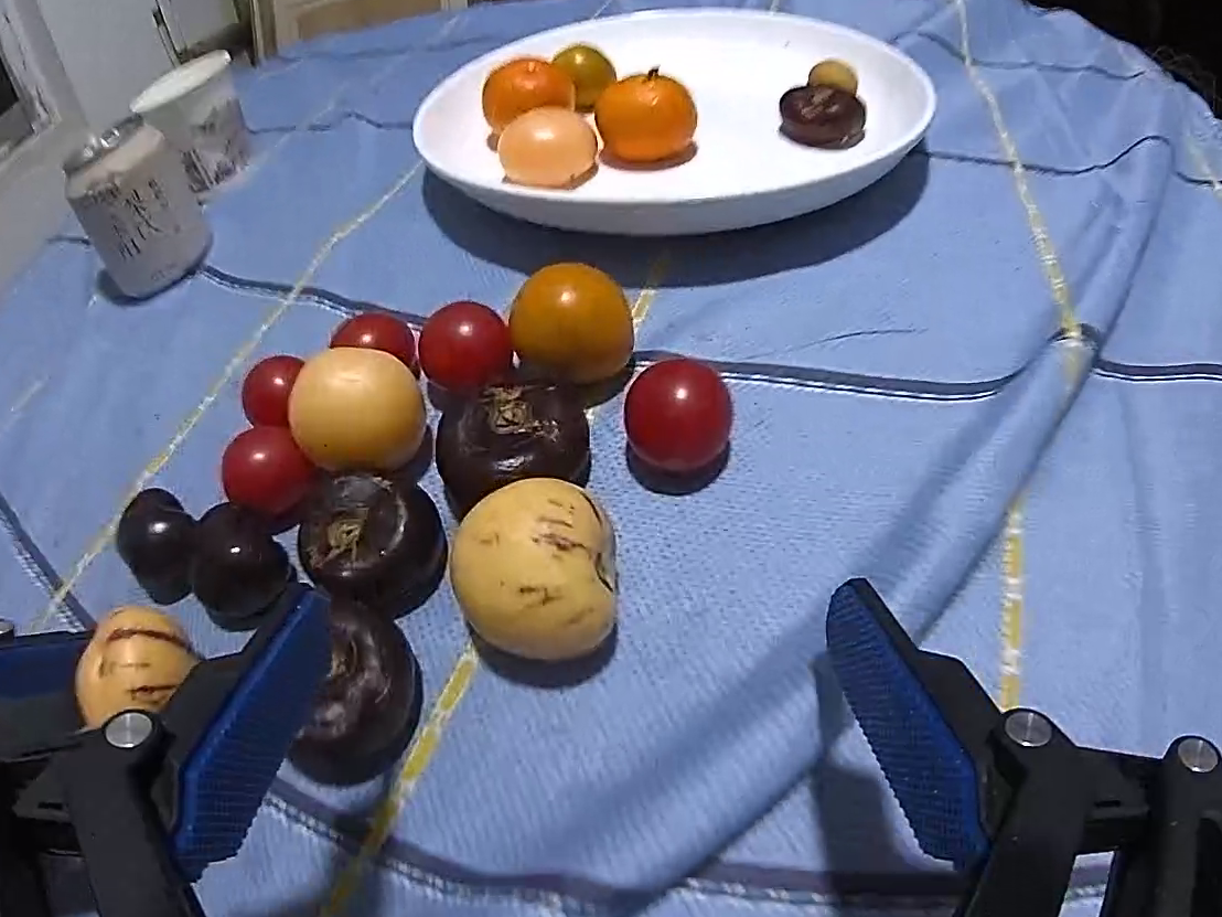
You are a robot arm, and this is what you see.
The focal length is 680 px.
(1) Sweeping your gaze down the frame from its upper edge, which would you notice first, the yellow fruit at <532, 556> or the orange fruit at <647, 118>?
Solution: the orange fruit
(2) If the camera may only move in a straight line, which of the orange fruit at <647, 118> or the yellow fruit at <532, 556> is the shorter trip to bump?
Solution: the yellow fruit
